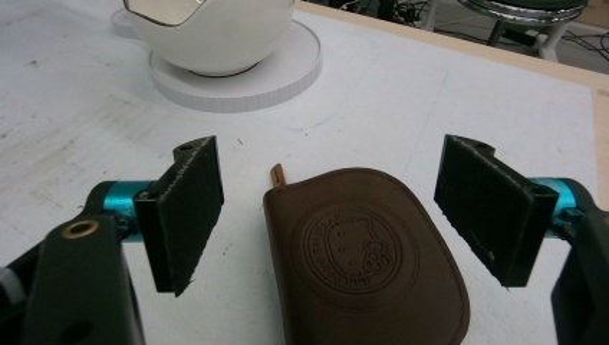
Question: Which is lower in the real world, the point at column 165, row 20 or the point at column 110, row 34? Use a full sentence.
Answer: Of the point at column 165, row 20 and the point at column 110, row 34, the point at column 110, row 34 is lower.

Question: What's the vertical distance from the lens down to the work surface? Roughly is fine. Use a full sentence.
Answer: The camera is 6 inches above the work surface.

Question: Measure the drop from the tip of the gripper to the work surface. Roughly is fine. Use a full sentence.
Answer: To bring its tips level with the work surface, the hand must descend 3 inches.

